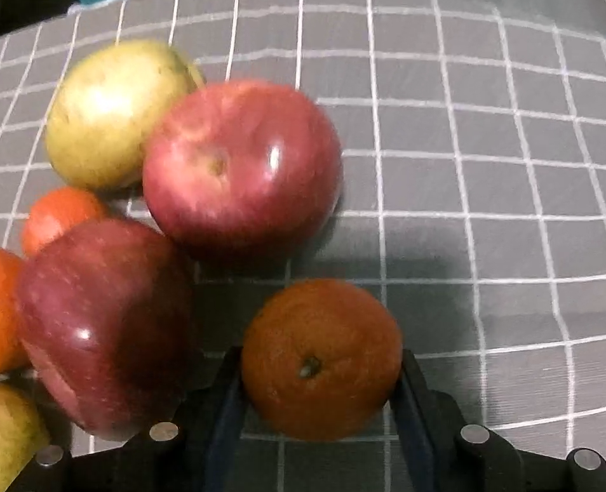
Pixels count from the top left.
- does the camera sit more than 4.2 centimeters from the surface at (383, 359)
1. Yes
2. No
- 1
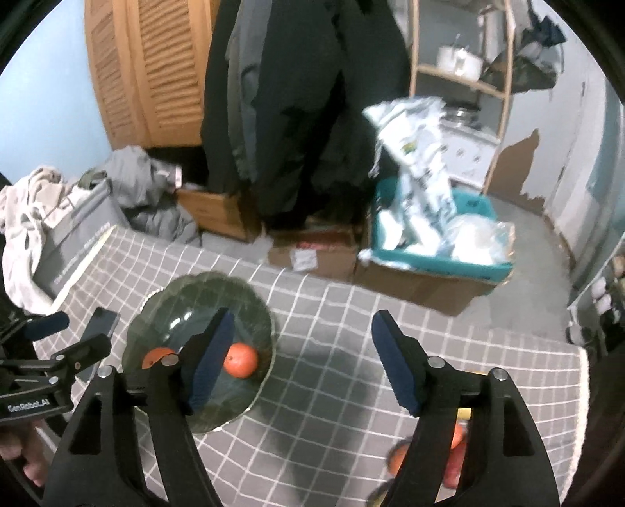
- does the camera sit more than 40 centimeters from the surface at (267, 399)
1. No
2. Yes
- 1
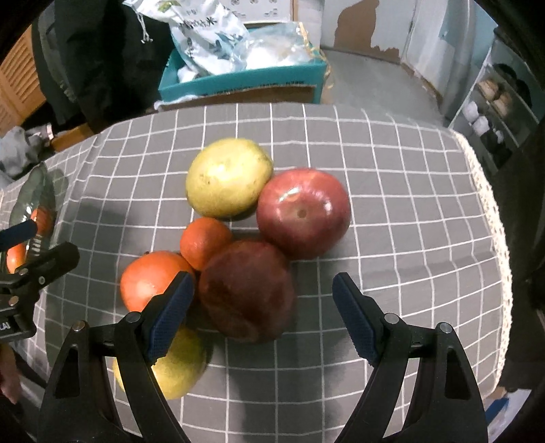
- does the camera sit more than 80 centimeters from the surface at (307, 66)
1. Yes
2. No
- 2
